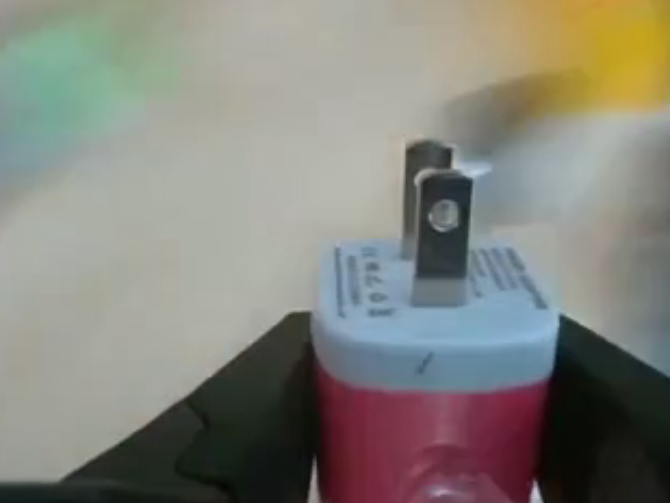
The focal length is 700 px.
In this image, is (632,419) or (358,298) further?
(358,298)

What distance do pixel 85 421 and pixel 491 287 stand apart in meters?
0.140

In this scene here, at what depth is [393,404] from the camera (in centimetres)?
8.3

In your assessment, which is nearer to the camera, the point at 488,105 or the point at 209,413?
the point at 209,413

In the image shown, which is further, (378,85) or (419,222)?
(378,85)

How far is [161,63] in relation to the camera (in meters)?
0.213

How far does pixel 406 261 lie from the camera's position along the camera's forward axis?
3.84 inches

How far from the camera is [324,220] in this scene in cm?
25.7

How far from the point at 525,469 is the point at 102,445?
0.463 feet

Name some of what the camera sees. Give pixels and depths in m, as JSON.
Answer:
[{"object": "prongs", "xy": [432, 224], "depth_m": 0.087}, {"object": "pink block", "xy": [430, 452], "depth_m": 0.084}]

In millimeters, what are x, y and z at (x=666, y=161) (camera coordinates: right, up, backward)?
(239, 65, -492)

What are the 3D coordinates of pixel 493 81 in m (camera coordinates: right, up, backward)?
(0.078, 0.084, -0.340)

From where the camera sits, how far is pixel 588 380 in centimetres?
7.9

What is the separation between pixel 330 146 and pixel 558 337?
18.0 cm

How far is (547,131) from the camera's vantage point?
1.232ft

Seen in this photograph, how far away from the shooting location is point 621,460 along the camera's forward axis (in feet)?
0.232

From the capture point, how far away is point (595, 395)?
0.076 meters
